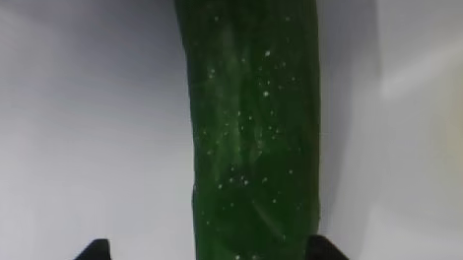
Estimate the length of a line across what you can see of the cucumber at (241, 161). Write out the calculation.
Real span ≈ 4.0 cm
Opposite edges: (194, 166), (319, 155)
Span in pixels = √((319 − 194)² + (166 − 155)²) = 125 px
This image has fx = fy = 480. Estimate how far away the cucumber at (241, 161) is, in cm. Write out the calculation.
Depth = focal length × real span / span in pixels = 480 × 4.0 / 125 = 15.4 cm
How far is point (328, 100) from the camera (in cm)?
17.8
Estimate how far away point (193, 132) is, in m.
0.161
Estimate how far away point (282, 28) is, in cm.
14.0
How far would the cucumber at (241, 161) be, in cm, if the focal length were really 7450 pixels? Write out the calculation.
Depth = focal length × real span / span in pixels = 7450 × 4.0 / 125 = 238.4 cm
